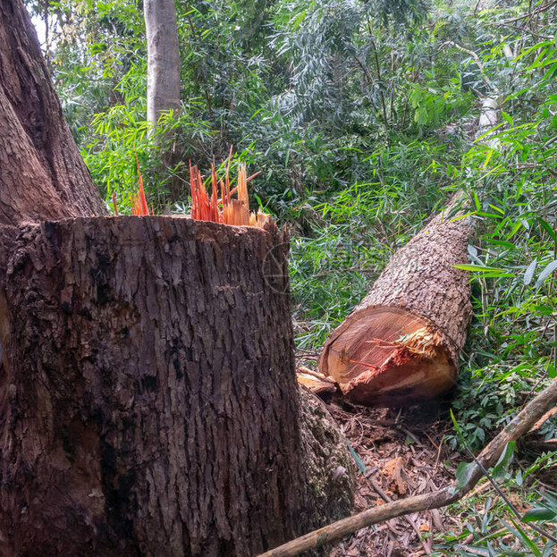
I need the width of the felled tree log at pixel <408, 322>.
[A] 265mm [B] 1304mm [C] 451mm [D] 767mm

[C]

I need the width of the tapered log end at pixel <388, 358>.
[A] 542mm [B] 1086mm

[A]

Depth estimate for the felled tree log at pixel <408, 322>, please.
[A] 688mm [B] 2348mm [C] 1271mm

[B]

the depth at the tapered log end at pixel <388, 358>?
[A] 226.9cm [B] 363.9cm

[A]

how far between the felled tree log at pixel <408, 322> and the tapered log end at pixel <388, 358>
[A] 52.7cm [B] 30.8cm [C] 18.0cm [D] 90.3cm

[C]

